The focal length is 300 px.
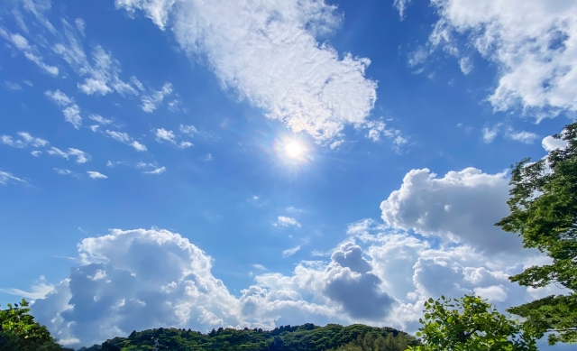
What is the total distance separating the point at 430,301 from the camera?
36.0ft

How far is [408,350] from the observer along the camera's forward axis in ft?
34.6

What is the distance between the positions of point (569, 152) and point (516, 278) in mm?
9236

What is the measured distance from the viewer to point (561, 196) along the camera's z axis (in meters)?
16.8

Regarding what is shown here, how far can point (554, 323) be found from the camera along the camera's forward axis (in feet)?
55.3

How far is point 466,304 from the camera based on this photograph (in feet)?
37.6

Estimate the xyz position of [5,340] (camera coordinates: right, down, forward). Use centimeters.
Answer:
(-1878, 1096, 2011)

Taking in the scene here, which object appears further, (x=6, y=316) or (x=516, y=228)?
(x=516, y=228)

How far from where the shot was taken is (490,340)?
9.38 m

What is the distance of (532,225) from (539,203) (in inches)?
62.5

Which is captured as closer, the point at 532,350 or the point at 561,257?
the point at 532,350

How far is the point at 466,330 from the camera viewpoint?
35.8 ft

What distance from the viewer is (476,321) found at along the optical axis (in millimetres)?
10836

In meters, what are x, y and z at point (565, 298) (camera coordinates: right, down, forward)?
(16.13, 7.14, 17.61)

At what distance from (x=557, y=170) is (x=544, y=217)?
304cm

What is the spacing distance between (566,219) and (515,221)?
5.32 m

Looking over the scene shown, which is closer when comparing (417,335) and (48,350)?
(417,335)

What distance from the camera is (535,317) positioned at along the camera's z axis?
18.0m

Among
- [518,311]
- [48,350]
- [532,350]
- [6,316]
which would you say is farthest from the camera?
[48,350]

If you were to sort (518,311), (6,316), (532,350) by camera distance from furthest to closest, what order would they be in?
1. (518,311)
2. (6,316)
3. (532,350)

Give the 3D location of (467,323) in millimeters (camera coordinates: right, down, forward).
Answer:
(6501, 5371, 10992)

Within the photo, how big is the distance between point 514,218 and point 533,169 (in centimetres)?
393

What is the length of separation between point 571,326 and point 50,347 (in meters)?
56.1
